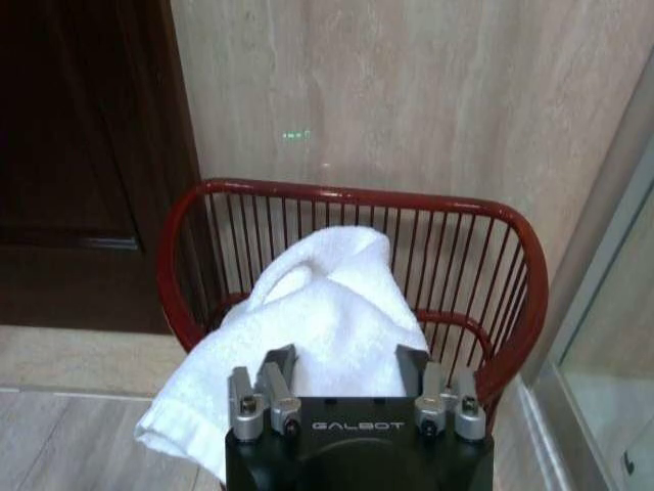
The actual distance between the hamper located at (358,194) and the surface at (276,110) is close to 12 centimetres.
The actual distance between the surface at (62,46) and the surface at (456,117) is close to 54 centimetres.
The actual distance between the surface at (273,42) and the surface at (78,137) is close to 39 centimetres.
